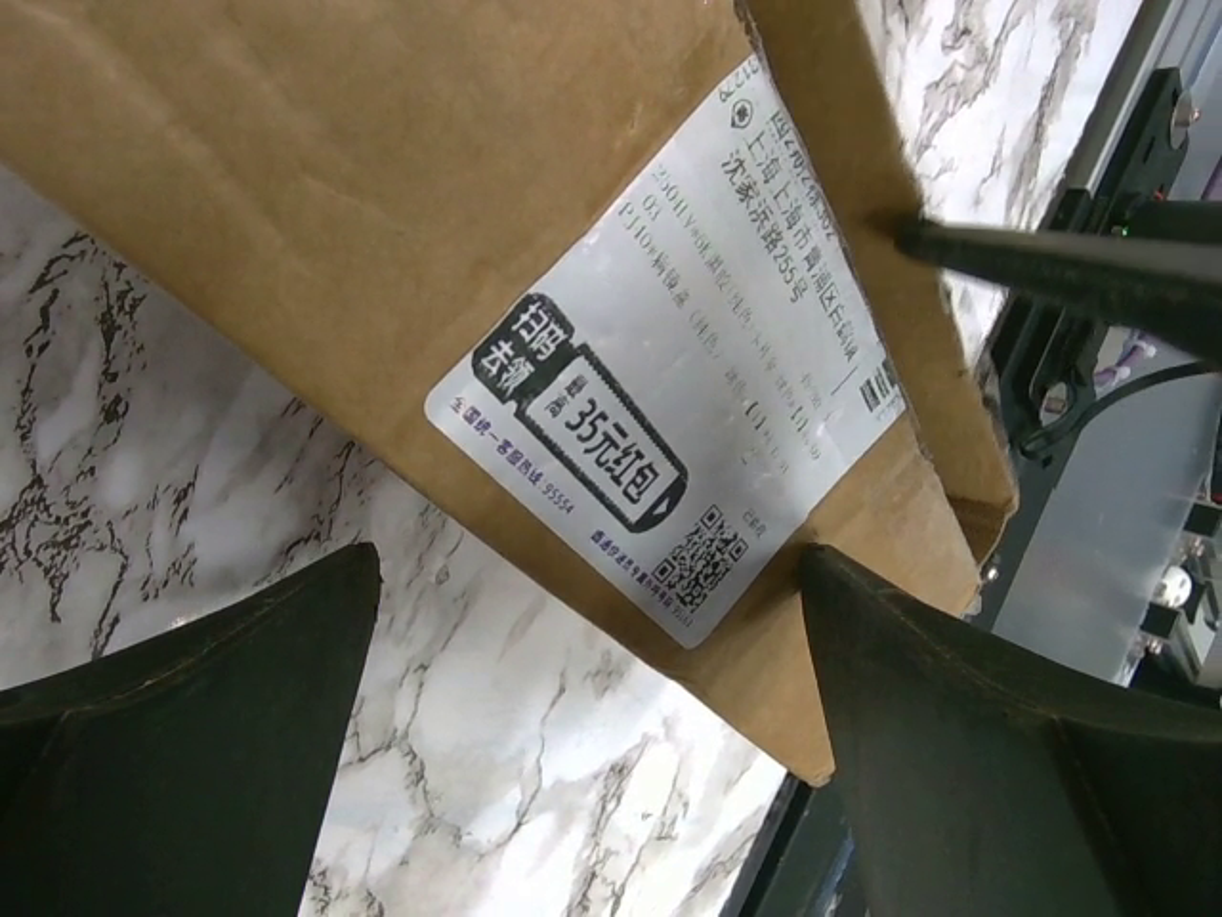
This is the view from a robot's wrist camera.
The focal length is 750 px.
Operator: Which side of centre would the box seen at [358, 182] appear on in a copy of this photo wrongly mirrored left-to-right twice, left or right? Format: JSON
Robot: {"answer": "left"}
Operator: If the wrist turned the camera away from the box seen at [358, 182], would it be turning right or left? Format: JSON
Robot: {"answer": "right"}
